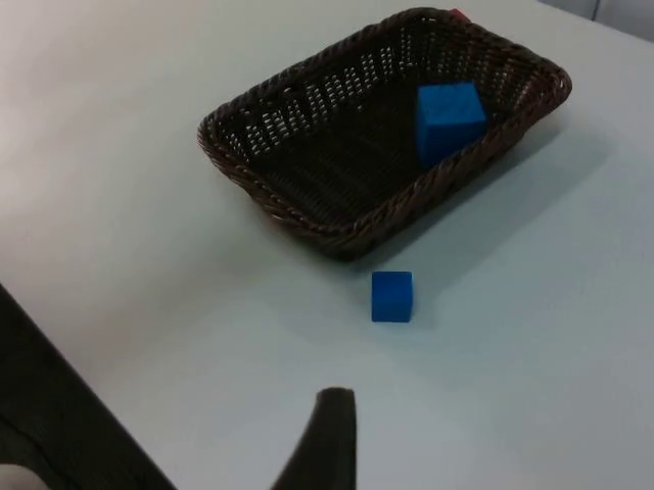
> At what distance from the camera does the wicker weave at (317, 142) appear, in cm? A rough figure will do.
59 cm.
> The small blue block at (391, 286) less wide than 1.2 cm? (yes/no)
No.
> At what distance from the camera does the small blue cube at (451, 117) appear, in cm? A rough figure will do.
52 cm.
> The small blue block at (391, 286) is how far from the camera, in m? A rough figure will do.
0.45 m.
